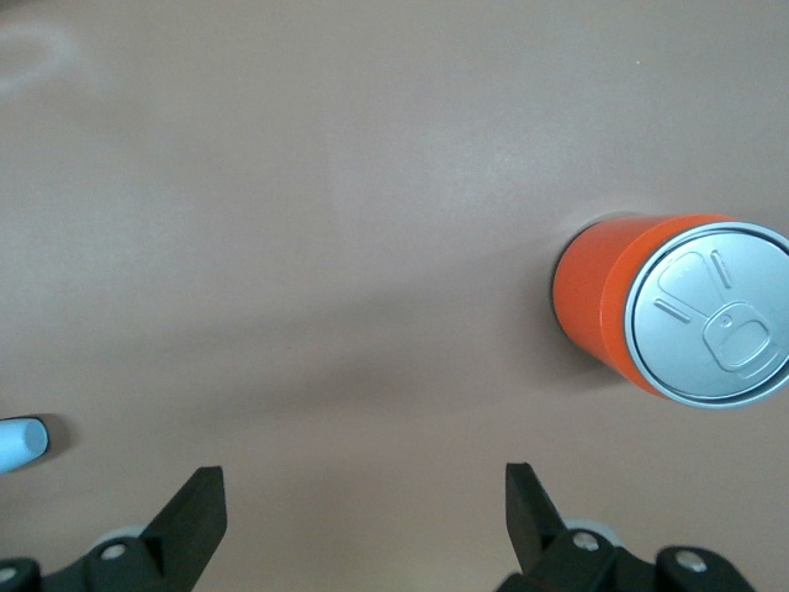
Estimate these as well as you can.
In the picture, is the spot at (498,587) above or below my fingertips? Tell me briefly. In the picture, the spot at (498,587) is below the fingertips.
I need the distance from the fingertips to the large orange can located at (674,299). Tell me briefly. Approximately 362 millimeters.
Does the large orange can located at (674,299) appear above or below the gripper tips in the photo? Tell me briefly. In the photo, the large orange can located at (674,299) is above the gripper tips.
